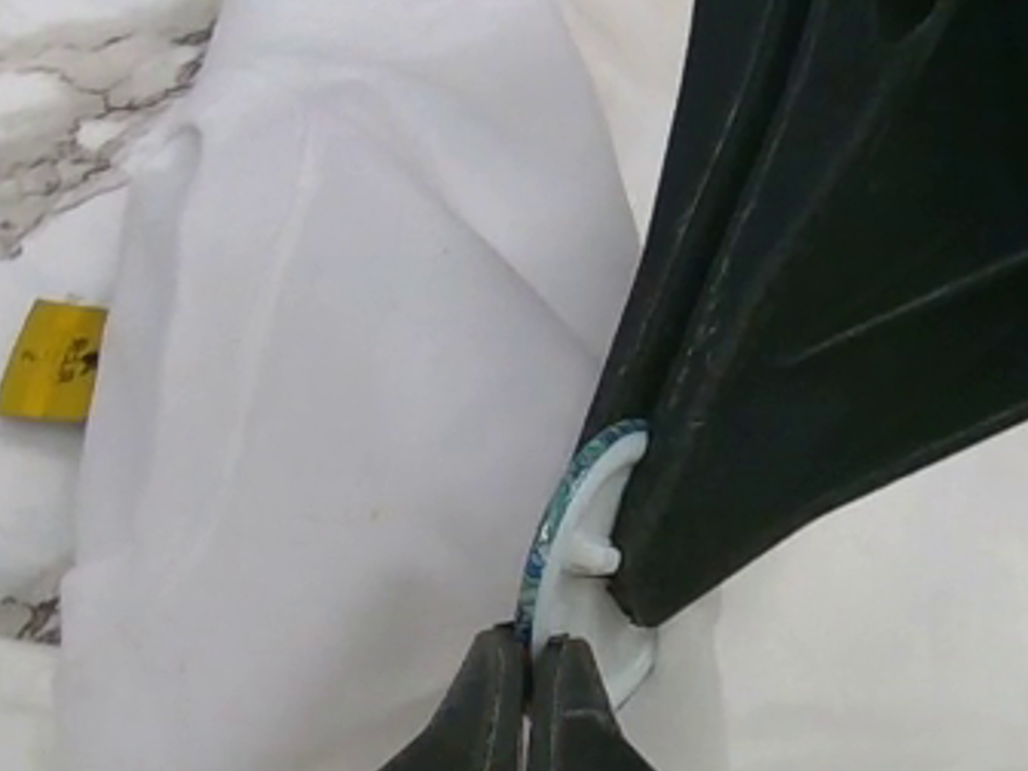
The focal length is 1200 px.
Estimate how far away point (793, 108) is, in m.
0.142
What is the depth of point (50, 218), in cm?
34.8
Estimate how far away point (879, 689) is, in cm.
39.2
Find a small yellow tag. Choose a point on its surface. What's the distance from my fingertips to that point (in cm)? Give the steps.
Where the fingertips would meet: pixel (540, 667), depth: about 14.9 cm
Small yellow tag: pixel (56, 350), depth: about 32.7 cm
Forward = object depth - fingertip depth = 32.7 - 14.9 = 17.8 cm
Right of the fingertips: about -14.1 cm
Down from the fingertips: about -6.4 cm
Straight-line distance = sqrt(forward^2 + right^2 + down^2) = sqrt(17.8^2 + (-14.1)^2 + (-6.4)^2) = 23.6 cm
